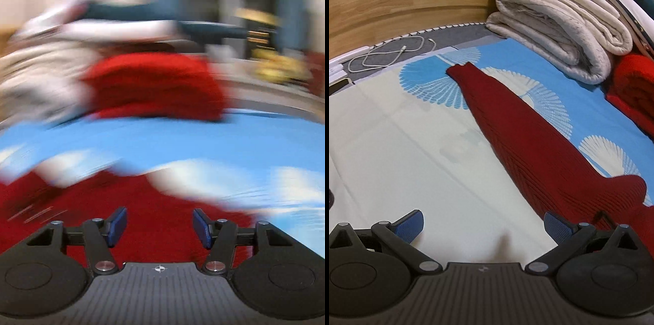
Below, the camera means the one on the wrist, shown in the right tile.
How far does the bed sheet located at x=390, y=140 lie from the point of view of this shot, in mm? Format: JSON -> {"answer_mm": 259}
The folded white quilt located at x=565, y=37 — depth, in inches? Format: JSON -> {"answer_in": 20.5}
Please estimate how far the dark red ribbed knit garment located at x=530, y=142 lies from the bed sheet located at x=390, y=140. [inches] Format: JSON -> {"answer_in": 9.0}
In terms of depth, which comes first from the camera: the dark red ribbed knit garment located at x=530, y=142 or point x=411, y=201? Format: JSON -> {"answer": "point x=411, y=201"}
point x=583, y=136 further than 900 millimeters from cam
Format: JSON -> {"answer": false}
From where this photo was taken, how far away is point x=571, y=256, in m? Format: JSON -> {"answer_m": 0.066}
